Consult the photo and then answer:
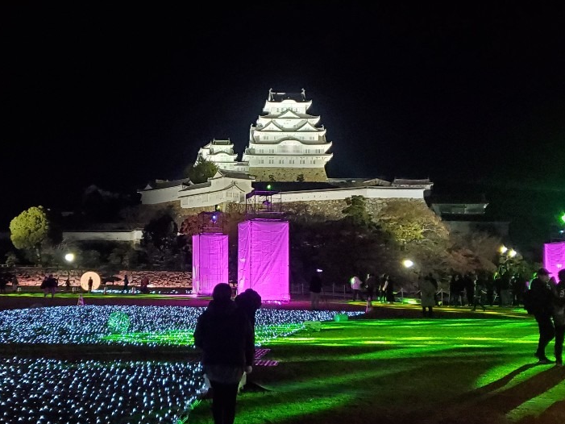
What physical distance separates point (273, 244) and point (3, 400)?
17591mm

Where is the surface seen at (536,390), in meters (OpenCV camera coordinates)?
(3.08, 2.18, 8.75)

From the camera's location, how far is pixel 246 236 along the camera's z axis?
83.0 ft

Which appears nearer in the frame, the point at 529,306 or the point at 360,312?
the point at 529,306

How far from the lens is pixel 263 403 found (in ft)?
25.0

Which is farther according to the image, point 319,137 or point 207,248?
point 319,137

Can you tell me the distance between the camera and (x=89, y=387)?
856 cm

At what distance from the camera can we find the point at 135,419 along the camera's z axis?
22.6 ft

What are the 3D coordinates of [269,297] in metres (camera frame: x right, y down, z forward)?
(-0.49, 3.17, 25.50)

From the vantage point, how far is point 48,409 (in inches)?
287

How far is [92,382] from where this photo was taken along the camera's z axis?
350 inches

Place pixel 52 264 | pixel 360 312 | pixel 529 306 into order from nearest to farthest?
pixel 529 306
pixel 360 312
pixel 52 264

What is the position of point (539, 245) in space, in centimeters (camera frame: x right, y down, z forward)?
(2235, 293, 6282)

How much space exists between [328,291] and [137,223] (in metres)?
29.9

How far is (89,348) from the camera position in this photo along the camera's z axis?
12343 millimetres

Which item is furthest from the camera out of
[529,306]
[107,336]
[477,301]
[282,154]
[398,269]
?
[282,154]

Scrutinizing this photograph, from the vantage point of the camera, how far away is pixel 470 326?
18.1m

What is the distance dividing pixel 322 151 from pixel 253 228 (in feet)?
160

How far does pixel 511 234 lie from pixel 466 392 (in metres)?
60.5

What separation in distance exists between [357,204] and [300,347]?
38.2 metres

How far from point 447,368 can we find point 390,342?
138 inches

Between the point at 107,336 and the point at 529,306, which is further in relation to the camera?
the point at 107,336

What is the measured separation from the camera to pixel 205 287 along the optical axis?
1173 inches
